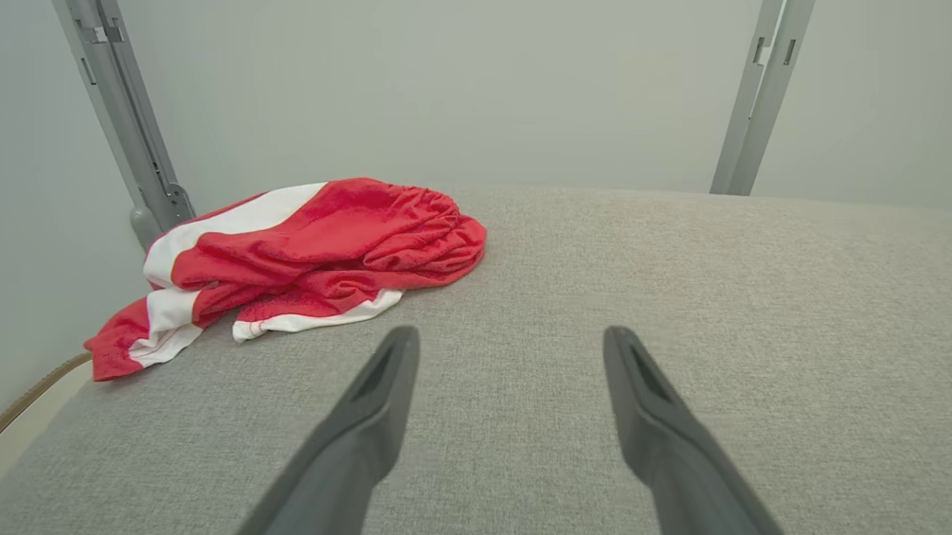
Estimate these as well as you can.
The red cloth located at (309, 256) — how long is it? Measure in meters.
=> In the real world, the longest dimension of the red cloth located at (309, 256) is about 0.225 m.
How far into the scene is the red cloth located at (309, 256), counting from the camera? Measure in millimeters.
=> The red cloth located at (309, 256) lies at roughly 301 mm from the camera.
